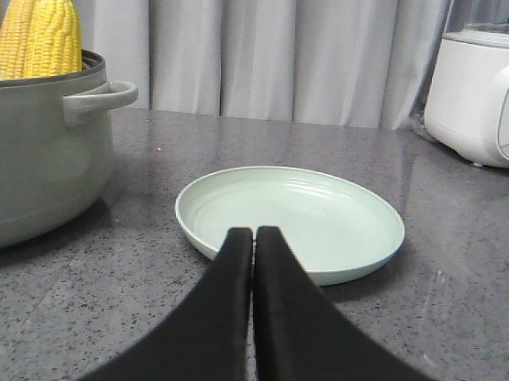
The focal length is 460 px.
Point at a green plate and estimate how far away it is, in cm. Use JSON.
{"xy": [348, 225], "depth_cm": 42.7}
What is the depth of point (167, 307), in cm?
31.4
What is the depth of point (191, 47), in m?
0.79
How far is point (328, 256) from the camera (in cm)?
37.9
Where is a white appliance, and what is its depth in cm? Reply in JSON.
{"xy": [503, 98], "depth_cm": 58.4}
